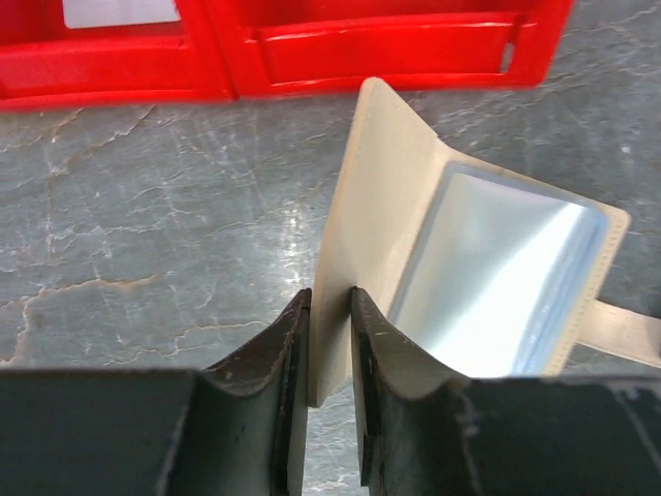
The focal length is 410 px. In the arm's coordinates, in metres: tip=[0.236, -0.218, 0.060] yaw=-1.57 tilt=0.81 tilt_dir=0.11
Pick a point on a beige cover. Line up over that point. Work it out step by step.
Beige cover: pixel (396, 157)
Going straight down, the gripper lands at: (331, 302)
Offset right in the picture ≈ 0.024 m
Offset up in the picture ≈ 0.053 m
Picture right, in the arm's axes = (cos(yaw), sin(yaw)) = (cos(-1.57), sin(-1.57)) = (0.001, -1.000)
Picture up, in the arm's axes = (-sin(yaw), cos(yaw)) = (1.000, 0.001)
Move = offset right · picture right + offset up · picture up = 0.024 · (0.001, -1.000) + 0.053 · (1.000, 0.001) = (0.053, -0.024) m
Goal = tip + move = (0.236, -0.218) + (0.053, -0.024) = (0.289, -0.242) m
Length of the move = √(0.053² + (-0.024)²) = 0.058 m
Already lined up (within 0.02 m)? 0.058 ≥ 0.02, so no
